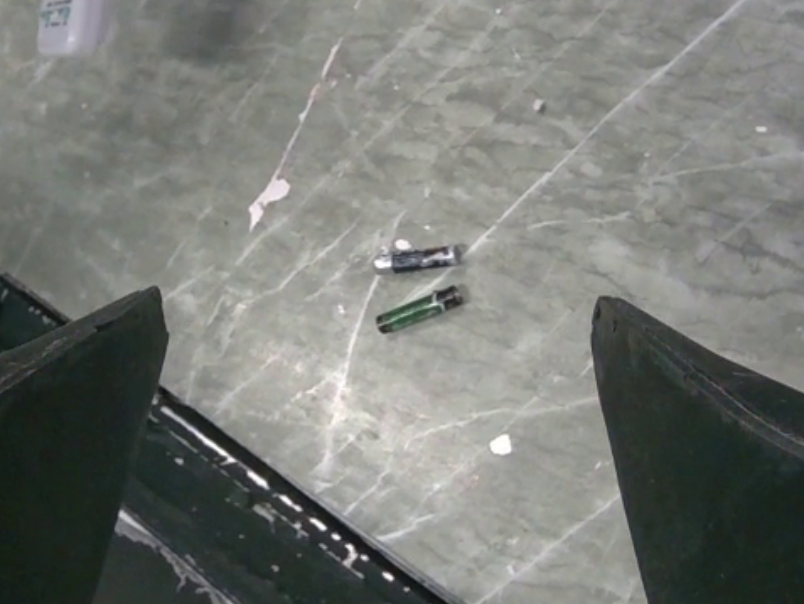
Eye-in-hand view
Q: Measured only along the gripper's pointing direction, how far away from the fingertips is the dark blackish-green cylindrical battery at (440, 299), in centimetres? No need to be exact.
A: 11 centimetres
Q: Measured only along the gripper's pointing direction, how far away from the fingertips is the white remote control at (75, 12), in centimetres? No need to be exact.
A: 21 centimetres
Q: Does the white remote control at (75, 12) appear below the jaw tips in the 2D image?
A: No
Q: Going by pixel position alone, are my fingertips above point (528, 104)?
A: No
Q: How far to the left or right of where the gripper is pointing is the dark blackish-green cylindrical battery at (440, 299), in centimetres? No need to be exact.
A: Right 2 centimetres
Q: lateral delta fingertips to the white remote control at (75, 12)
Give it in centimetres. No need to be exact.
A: Left 15 centimetres
